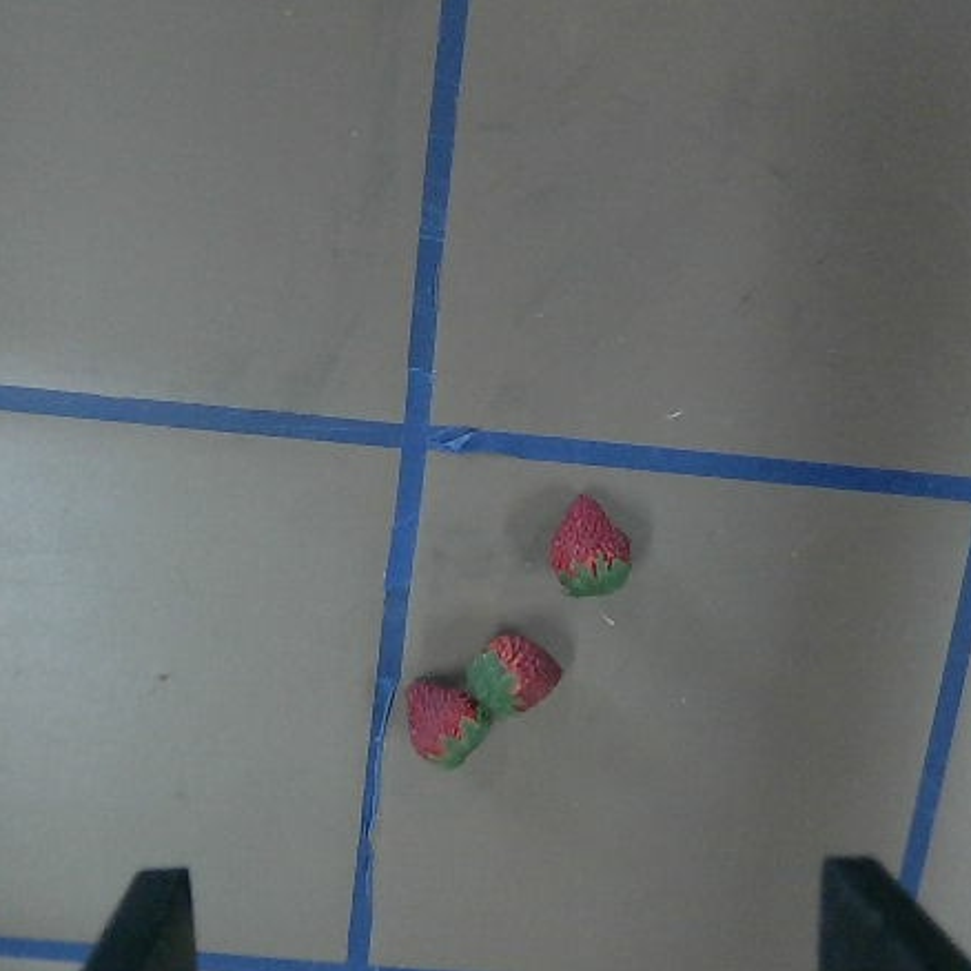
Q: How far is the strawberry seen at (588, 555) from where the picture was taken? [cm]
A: In this image, the depth of the strawberry seen at (588, 555) is roughly 39.2 cm.
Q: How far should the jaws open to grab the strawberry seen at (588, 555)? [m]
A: The strawberry seen at (588, 555) is roughly 0.033 m across.
